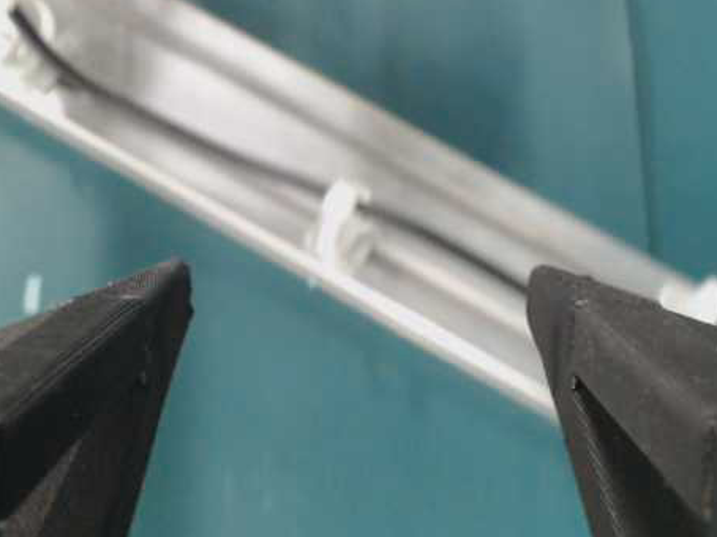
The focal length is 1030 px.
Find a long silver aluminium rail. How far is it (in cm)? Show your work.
Pixel: (206, 78)
Endpoints: (201, 218), (290, 58)
Size in the image = sqrt((290 - 201)^2 + (218 - 58)^2) = 183 px
Actual size ≈ 6.4 cm
Distance = focal length * actual size / size in the image = 1030 * 6.4 / 183 = 36.0 cm
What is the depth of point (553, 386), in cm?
15.3
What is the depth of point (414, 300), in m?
0.339
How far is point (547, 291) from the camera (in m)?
0.152
